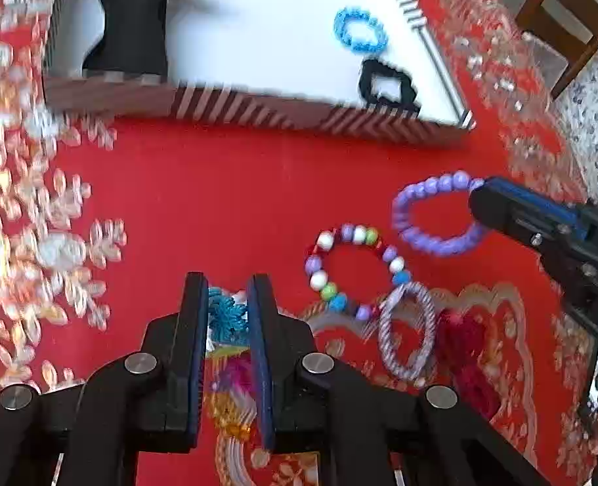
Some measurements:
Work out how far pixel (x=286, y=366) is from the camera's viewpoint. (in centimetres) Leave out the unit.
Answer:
8.4
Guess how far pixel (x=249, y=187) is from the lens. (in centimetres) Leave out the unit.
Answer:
24.1
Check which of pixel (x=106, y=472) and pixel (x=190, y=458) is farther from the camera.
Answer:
pixel (x=190, y=458)
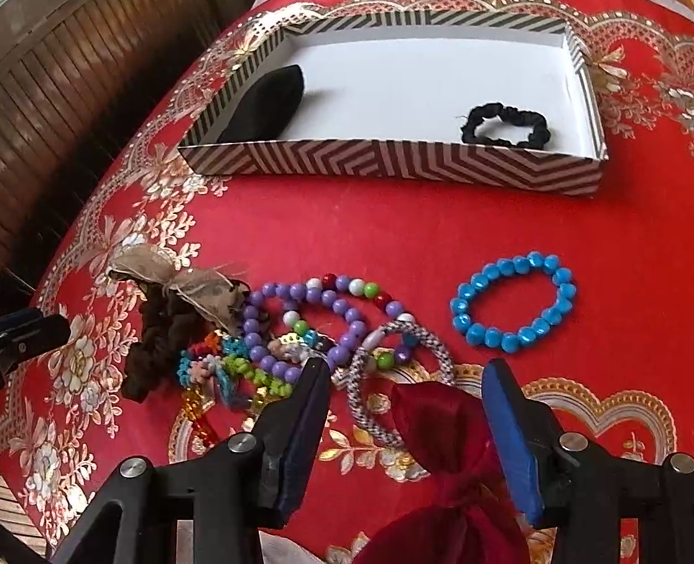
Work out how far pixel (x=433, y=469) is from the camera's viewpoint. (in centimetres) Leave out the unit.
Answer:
15.0
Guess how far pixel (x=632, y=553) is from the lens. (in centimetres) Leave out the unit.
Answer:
11.1
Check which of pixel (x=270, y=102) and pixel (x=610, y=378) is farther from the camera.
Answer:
pixel (x=270, y=102)
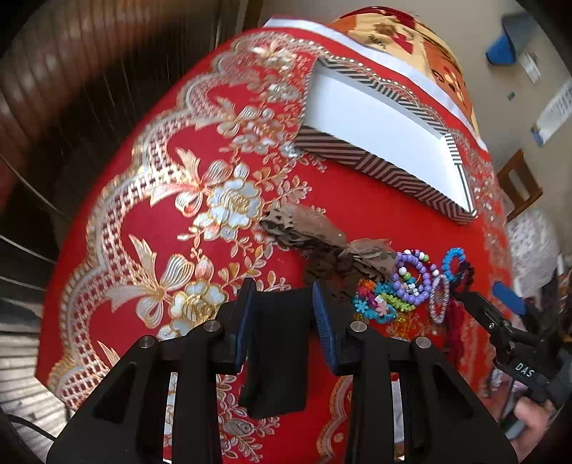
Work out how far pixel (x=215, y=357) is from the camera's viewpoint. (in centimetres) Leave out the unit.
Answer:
6.6
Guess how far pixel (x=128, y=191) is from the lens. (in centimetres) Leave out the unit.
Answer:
17.5
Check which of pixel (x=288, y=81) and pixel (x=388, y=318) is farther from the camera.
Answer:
pixel (x=288, y=81)
